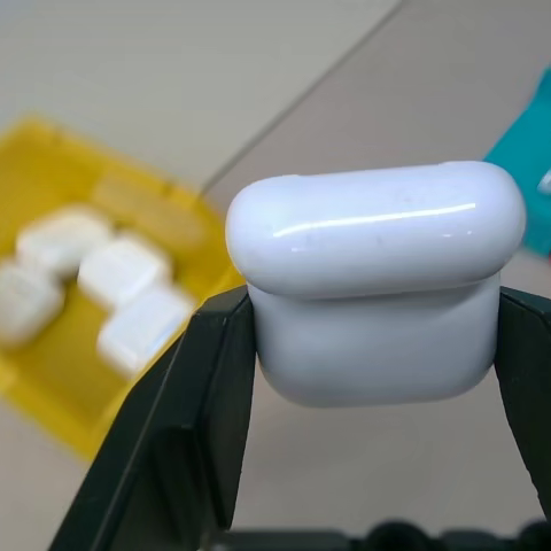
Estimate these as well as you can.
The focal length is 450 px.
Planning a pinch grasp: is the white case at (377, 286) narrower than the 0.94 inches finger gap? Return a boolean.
False
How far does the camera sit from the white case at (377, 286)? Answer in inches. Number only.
3
